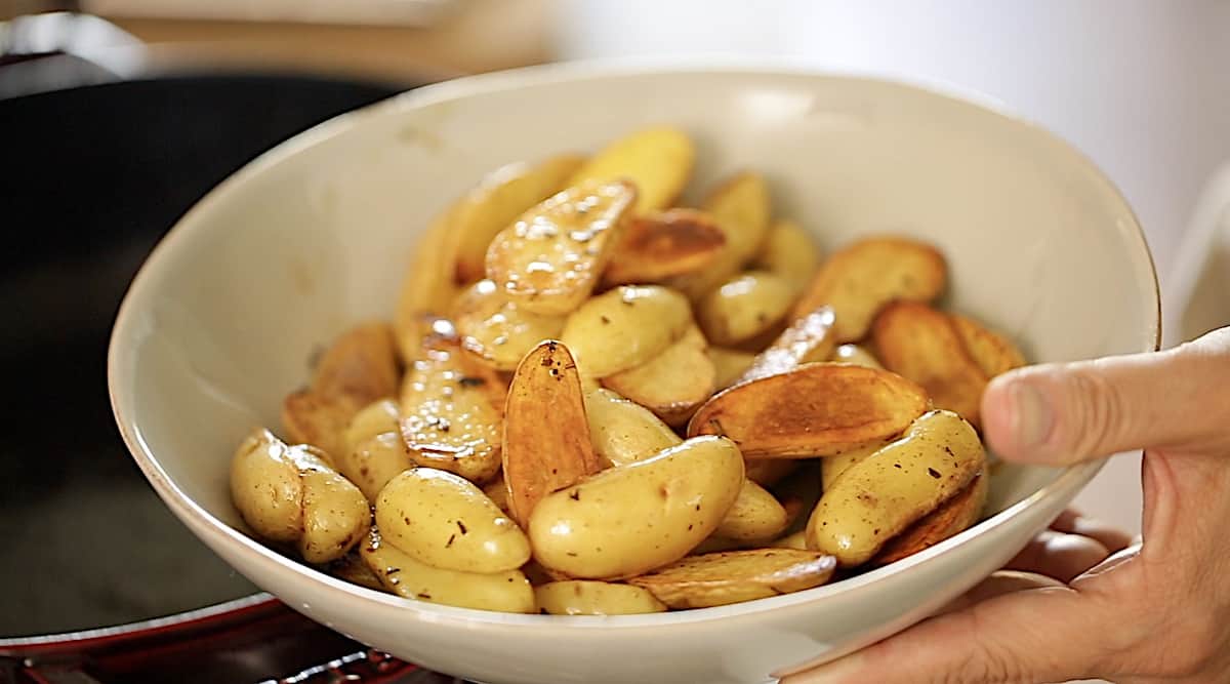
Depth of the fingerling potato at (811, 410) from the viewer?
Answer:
That's 46.2 centimetres.
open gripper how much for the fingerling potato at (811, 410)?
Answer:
roughly 2.1 centimetres
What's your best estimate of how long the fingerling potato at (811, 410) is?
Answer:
My estimate is 5.6 centimetres.
